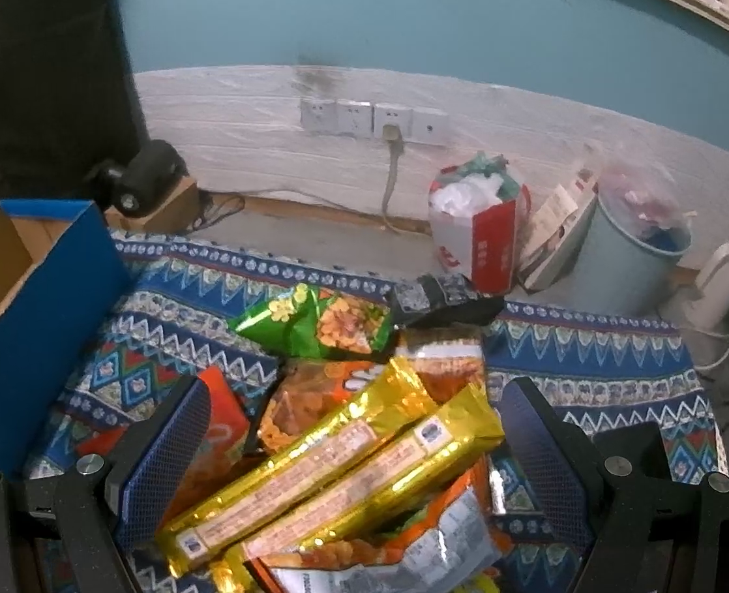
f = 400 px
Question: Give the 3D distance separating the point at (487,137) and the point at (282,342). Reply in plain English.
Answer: Estimated: 0.697 metres.

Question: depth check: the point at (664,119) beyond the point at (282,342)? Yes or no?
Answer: Yes

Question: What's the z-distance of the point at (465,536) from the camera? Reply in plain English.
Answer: The point at (465,536) sits about 0.194 metres away.

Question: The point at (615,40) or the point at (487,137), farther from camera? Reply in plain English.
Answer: The point at (487,137) is farther.

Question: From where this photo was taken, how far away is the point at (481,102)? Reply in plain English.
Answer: Around 0.750 metres.

